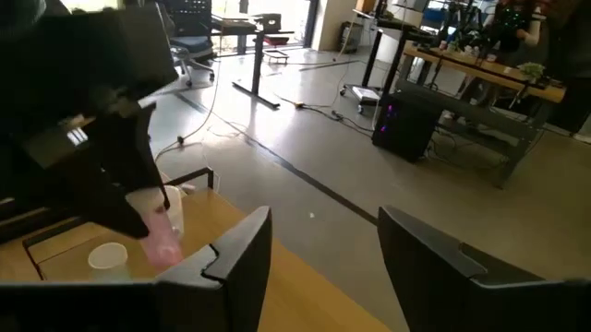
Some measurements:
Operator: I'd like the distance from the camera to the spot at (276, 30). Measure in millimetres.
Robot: Around 2551 mm.
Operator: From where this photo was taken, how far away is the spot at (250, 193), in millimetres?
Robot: Around 1902 mm.
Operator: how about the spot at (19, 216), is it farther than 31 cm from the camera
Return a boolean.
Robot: True
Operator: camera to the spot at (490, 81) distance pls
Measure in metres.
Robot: Around 2.324 m.
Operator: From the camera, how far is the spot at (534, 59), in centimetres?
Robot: Around 257.1 cm.
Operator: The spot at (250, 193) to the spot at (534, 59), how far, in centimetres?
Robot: Around 268.0 cm.
